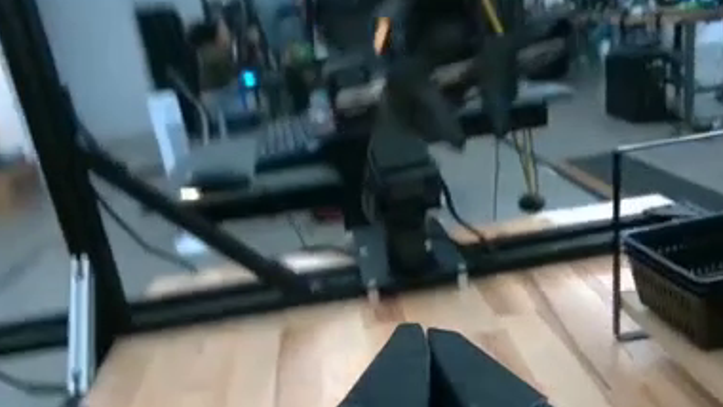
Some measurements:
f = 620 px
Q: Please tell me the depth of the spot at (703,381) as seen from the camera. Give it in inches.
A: 17.1 in
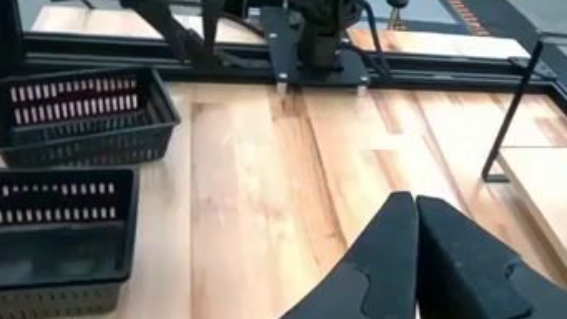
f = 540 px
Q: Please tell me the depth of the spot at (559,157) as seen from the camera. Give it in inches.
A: 22.6 in
